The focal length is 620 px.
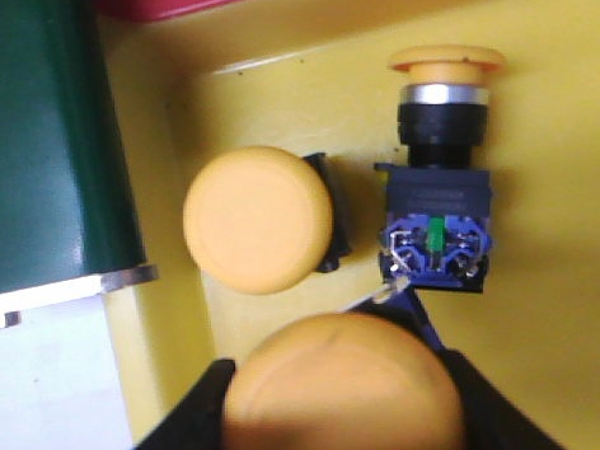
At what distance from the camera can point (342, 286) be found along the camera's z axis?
232 mm

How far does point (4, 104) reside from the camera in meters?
0.18

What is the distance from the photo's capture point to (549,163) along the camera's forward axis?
0.713ft

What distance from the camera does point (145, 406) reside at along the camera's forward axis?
0.709 ft

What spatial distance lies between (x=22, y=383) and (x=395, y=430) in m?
0.22

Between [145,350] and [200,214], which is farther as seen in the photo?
[145,350]

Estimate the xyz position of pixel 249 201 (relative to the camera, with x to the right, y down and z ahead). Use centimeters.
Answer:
(-1.3, -0.6, 15.7)

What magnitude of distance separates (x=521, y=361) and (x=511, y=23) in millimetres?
121

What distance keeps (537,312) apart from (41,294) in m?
0.16

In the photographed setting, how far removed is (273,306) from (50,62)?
113 mm

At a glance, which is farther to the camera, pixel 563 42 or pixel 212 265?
pixel 563 42

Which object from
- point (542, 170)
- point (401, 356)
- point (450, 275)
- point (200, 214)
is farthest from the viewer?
point (542, 170)

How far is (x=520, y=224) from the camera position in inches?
8.64

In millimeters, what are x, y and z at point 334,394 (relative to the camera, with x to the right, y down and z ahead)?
(5, 25, 91)

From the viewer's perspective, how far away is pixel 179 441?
0.279 ft

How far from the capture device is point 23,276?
0.589ft

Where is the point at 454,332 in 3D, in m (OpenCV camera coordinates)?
(0.057, 0.039, 0.224)

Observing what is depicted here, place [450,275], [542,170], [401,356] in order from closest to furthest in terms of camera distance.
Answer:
[401,356] → [450,275] → [542,170]

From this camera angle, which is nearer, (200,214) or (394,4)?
(200,214)

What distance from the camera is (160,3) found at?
20.8 centimetres

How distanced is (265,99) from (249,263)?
9.6 centimetres

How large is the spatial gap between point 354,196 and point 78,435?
0.15 m

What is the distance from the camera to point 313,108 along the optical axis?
0.762 ft
